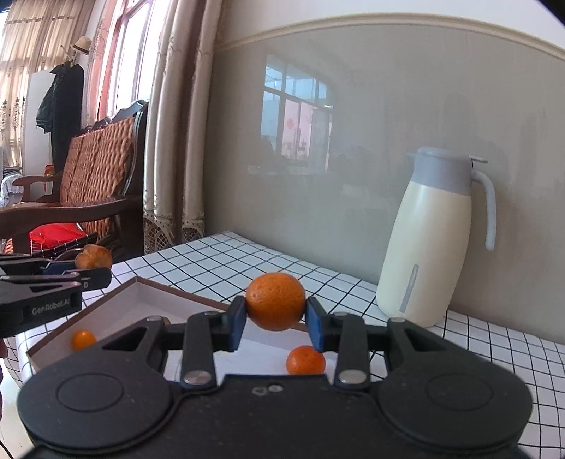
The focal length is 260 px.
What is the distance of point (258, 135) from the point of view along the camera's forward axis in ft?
2.012

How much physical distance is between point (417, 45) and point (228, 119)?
1.682 feet

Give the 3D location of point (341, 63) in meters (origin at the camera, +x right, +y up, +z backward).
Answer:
(0.136, 0.372, -0.450)

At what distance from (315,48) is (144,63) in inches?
46.56

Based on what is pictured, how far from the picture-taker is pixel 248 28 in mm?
562

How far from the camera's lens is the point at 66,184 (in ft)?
4.669

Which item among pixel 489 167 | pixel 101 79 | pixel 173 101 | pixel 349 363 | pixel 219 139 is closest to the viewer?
pixel 349 363

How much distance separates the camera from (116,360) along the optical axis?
0.056m

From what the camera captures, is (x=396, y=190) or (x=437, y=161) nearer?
(x=437, y=161)

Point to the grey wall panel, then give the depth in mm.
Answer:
(352, 141), 481 mm

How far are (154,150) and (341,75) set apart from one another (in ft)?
1.690

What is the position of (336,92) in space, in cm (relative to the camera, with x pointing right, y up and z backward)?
(12.5, 30.7, -47.4)

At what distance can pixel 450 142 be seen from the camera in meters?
0.368

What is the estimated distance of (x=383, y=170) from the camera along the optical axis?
457mm

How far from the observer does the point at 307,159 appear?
1.806 feet

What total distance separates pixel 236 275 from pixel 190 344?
421 mm

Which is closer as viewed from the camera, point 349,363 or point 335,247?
point 349,363

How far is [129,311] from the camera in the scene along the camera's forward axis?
0.331 m
